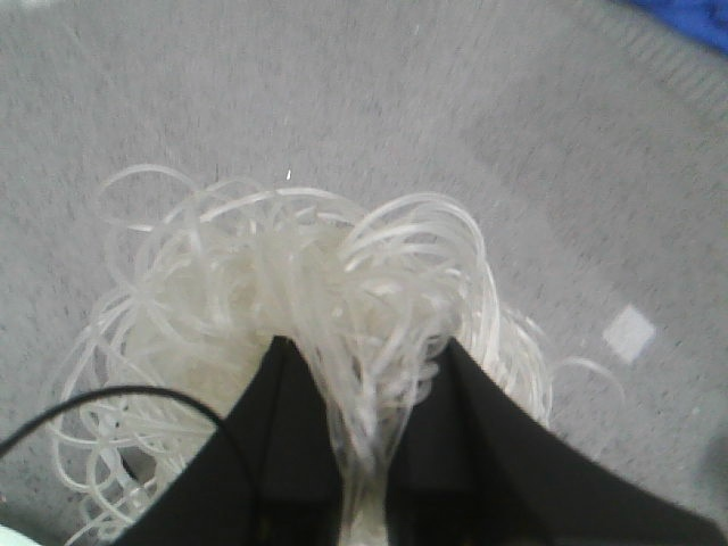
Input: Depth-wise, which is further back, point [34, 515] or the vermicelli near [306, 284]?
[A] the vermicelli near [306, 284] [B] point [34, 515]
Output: B
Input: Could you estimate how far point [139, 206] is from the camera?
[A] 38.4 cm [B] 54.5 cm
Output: A
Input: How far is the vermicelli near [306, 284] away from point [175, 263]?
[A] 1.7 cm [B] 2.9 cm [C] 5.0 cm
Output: C
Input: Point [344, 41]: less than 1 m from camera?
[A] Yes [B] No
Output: A
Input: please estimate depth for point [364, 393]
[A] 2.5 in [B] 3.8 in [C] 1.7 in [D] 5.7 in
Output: B
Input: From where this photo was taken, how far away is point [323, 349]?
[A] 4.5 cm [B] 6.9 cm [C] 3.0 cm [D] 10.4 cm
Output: D
